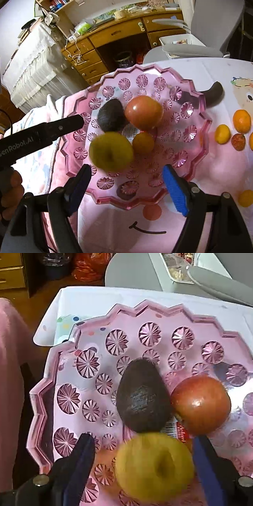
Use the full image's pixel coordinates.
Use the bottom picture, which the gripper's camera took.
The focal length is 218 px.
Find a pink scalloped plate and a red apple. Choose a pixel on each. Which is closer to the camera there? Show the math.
Pink scalloped plate: pixel (57, 412), depth: about 18.5 cm
Red apple: pixel (200, 404), depth: about 21.1 cm
Comparison: 18.5 < 21.1
Answer: pink scalloped plate
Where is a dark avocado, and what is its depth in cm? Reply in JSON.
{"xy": [142, 400], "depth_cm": 21.0}
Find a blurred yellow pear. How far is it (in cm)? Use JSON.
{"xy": [154, 471], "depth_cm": 16.9}
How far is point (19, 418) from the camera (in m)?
0.516
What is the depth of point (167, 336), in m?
0.266
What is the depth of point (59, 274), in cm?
119.6
